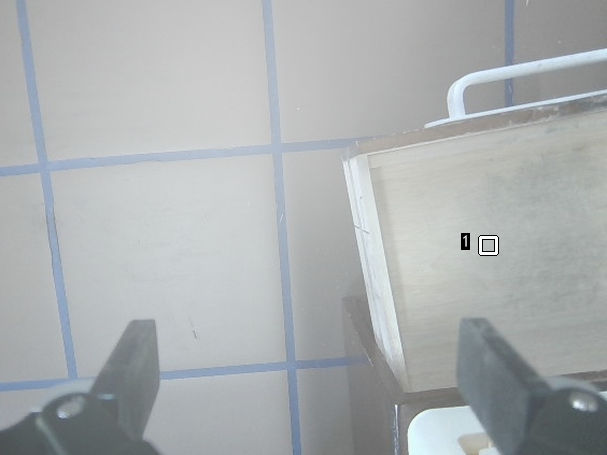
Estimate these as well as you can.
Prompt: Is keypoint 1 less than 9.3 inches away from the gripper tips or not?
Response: No

